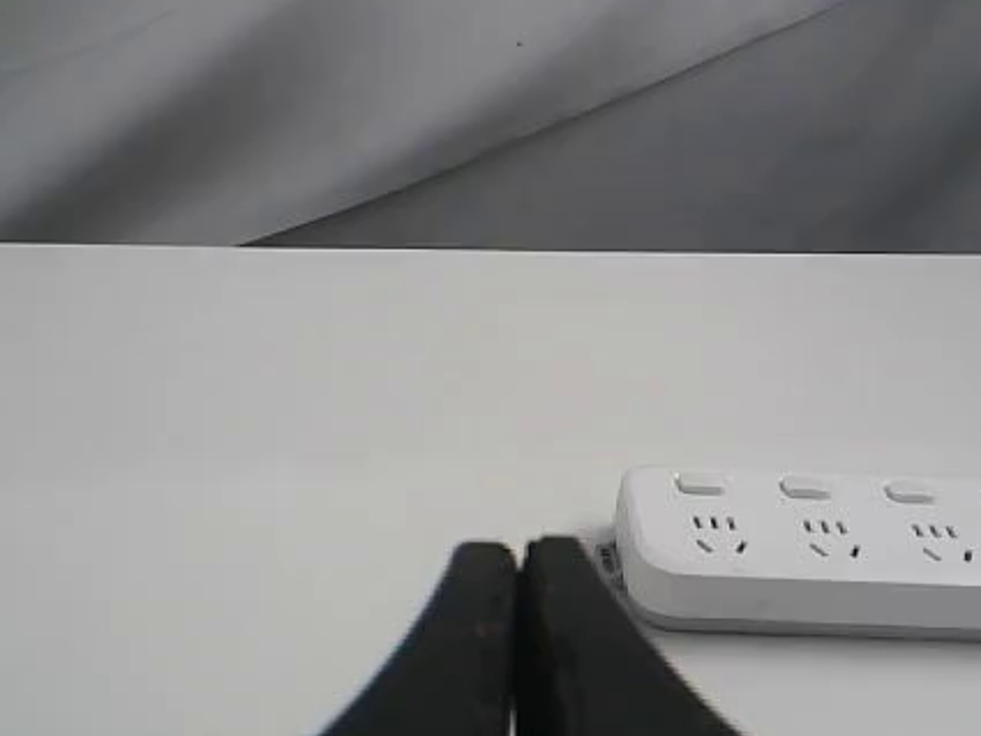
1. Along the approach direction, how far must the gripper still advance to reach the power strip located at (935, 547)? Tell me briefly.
251 mm ahead.
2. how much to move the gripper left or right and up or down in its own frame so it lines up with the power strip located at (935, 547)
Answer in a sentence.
You'd move 146 mm to the right and 129 mm down.
